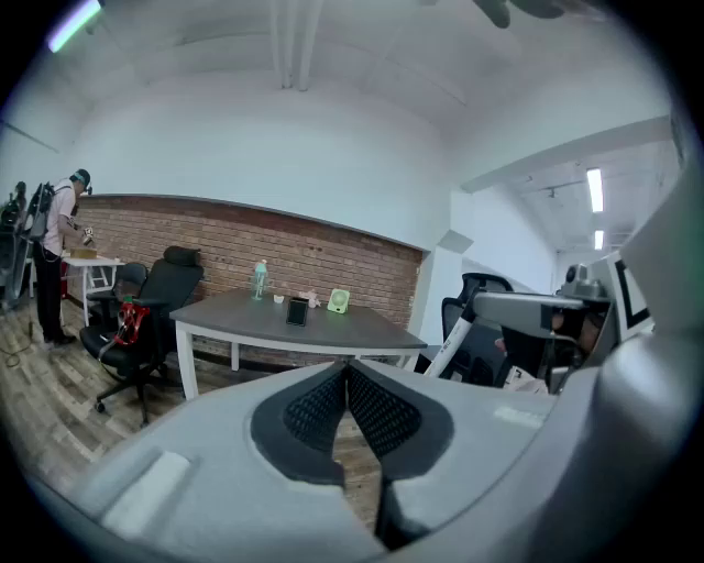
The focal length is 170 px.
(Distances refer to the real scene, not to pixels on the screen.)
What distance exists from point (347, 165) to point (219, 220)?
1.23 m

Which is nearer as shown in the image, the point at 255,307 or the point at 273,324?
the point at 273,324

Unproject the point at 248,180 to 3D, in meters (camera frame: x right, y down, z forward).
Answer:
(-0.838, -0.800, 1.098)

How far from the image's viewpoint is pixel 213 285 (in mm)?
1200

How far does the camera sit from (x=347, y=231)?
149.8 centimetres

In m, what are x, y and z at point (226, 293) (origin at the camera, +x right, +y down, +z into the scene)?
(-0.885, 0.095, 1.005)

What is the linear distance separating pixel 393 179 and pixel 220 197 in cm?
154.0

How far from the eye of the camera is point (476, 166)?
4.177 ft

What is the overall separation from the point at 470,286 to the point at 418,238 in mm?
932

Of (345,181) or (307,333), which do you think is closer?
(307,333)

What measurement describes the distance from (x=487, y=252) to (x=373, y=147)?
6.346 feet

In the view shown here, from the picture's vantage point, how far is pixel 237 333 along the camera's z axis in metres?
0.57

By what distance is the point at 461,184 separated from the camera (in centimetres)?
144.9

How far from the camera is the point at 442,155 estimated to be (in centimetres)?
162.3

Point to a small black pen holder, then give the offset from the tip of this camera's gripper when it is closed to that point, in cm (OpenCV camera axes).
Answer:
(298, 312), offset (-26.3, 10.6, 65.7)

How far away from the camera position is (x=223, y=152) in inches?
39.35

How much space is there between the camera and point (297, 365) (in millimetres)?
1465

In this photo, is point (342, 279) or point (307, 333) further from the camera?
point (342, 279)
